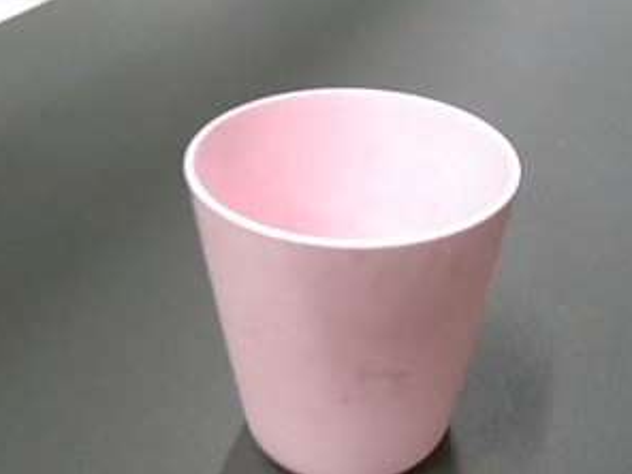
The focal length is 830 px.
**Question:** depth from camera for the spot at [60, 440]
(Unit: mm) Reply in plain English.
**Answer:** From the viewpoint of this photo, the spot at [60, 440] is 228mm away.

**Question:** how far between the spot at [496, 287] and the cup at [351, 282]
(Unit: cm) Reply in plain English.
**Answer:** Taking depth into account, the spot at [496, 287] and the cup at [351, 282] are 13.4cm apart.

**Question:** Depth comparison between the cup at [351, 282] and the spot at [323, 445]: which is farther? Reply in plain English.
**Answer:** As for the cup at [351, 282] and the spot at [323, 445], the farther away is the spot at [323, 445].

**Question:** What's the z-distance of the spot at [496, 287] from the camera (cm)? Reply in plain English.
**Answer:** The spot at [496, 287] is at a depth of 28.5cm.

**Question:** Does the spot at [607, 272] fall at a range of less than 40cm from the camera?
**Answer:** yes

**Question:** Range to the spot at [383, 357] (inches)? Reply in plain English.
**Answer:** Relative to the camera, the spot at [383, 357] sits at a depth of 7.0in.

